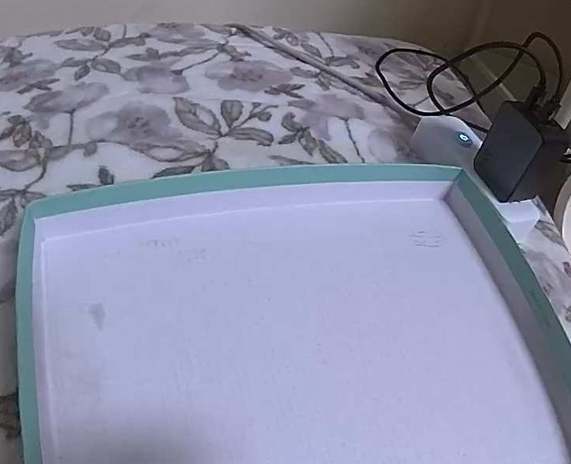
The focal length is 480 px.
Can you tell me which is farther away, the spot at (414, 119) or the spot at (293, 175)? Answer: The more distant is the spot at (414, 119).
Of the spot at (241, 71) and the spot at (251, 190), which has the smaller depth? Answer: The nearer one is the spot at (251, 190).
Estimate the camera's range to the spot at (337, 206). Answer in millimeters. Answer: Depth: 316 millimeters.
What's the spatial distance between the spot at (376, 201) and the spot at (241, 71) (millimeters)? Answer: Roughly 187 millimeters.
